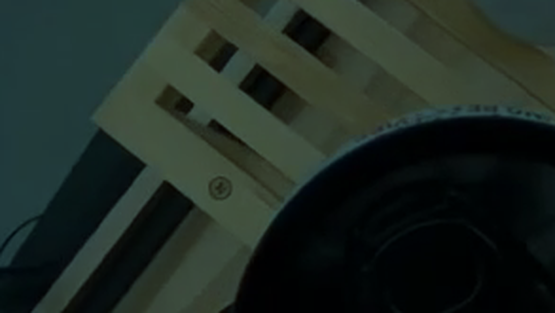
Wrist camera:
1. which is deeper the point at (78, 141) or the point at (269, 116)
the point at (78, 141)
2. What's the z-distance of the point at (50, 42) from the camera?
1.41 metres
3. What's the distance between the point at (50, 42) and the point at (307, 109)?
1.27 metres
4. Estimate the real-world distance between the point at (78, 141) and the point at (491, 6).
1.25 metres
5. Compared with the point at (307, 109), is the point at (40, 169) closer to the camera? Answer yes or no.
no
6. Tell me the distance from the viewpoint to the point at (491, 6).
0.20 metres
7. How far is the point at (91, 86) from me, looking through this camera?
1.37 metres
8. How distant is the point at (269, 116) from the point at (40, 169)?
1.23 metres
